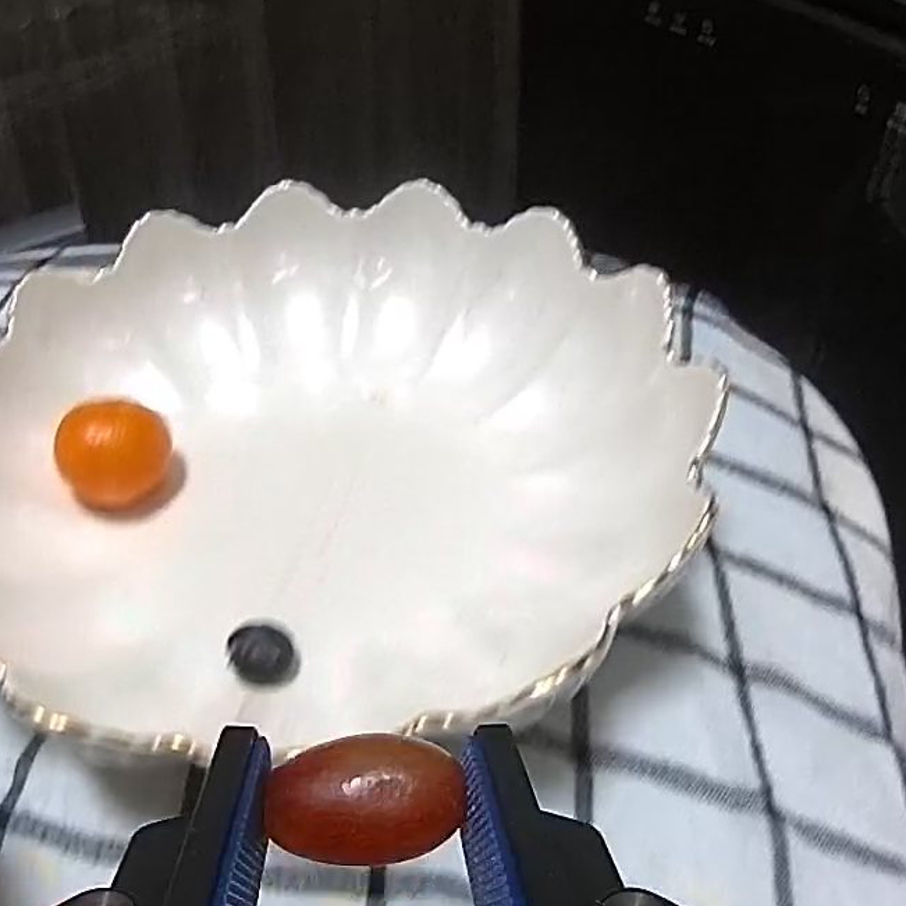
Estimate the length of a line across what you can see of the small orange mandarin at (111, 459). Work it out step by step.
True span ≈ 4.5 cm
Opposite edges: (60, 479), (171, 437)
Span in pixels = √((171 − 60)² + (479 − 437)²) = 119 px
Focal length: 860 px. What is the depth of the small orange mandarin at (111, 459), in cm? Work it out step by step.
Depth = focal length × true span / span in pixels = 860 × 4.5 / 119 = 32.5 cm
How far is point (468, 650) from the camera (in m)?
0.27
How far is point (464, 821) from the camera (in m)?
0.12
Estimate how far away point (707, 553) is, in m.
0.29
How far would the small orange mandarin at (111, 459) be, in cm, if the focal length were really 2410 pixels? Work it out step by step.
Depth = focal length × true span / span in pixels = 2410 × 4.5 / 119 = 91.1 cm
